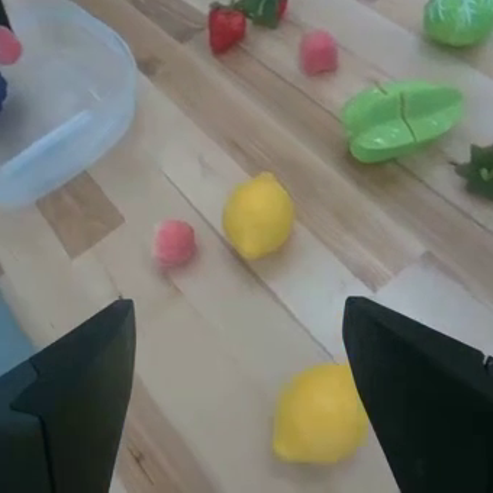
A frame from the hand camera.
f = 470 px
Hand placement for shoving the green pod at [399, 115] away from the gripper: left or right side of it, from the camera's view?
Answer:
left
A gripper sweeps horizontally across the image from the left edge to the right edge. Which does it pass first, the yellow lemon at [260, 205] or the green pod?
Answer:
the yellow lemon
